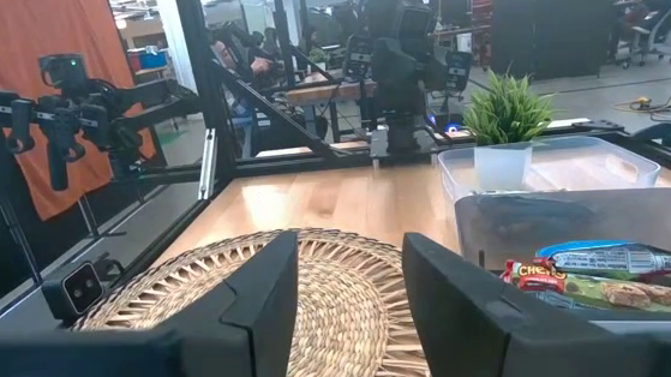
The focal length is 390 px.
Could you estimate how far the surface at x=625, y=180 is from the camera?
about 0.547 m
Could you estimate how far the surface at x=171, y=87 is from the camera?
about 0.930 m
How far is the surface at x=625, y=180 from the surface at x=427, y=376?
about 0.445 m
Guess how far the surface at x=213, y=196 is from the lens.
about 0.713 m
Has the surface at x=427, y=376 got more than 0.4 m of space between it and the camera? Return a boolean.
false
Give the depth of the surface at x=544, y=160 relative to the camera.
about 0.637 m
